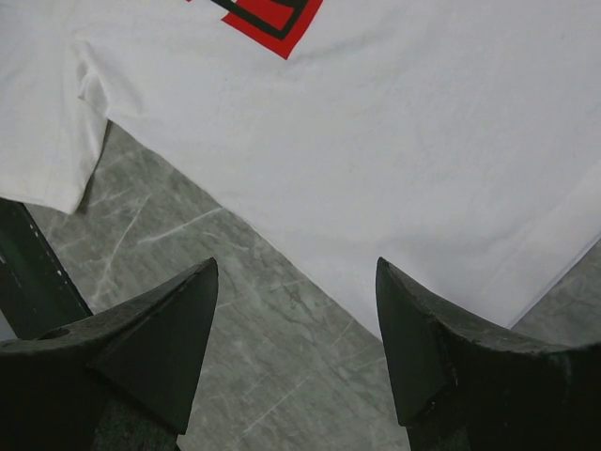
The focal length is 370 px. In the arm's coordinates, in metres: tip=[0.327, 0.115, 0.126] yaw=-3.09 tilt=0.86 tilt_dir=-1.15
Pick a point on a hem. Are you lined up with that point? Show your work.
Hem: at (531, 277)
Going straight down, the gripper lands at: (366, 237)
Error right in the picture ≈ 0.099 m
Error up in the picture ≈ -0.019 m
Picture right, in the arm's axes = (cos(yaw), sin(yaw)) = (cos(-3.09), sin(-3.09)) = (-0.999, -0.052)
Picture up, in the arm's axes = (-sin(yaw), cos(yaw)) = (0.052, -0.999)
Move = error right * picture right + error up * picture up = 0.099 * (-0.999, -0.052) + (-0.019) * (0.052, -0.999) = (-0.100, 0.014) m
Target = tip + move = (0.327, 0.115) + (-0.100, 0.014) = (0.227, 0.129) m
Distance to move = sqrt((-0.100)^2 + 0.014^2) = 0.101 m
Lined up (within 0.02 m)? 0.101 >= 0.02, so no
